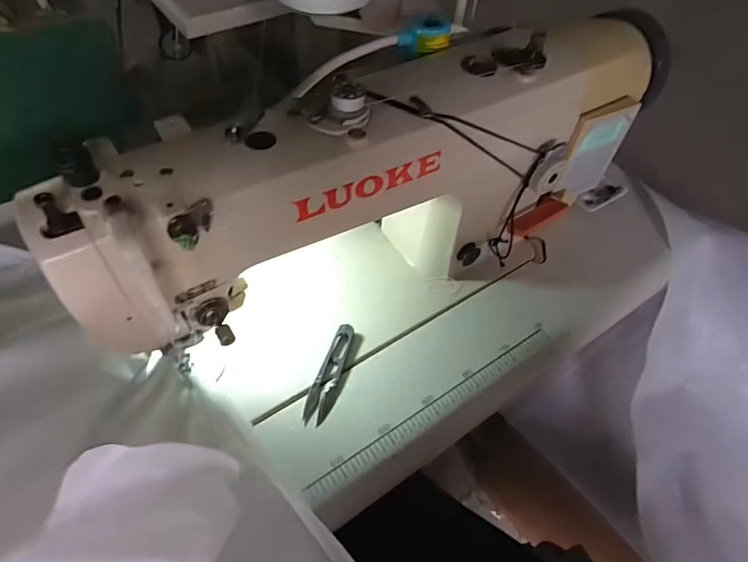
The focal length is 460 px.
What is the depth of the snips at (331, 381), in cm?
44.6
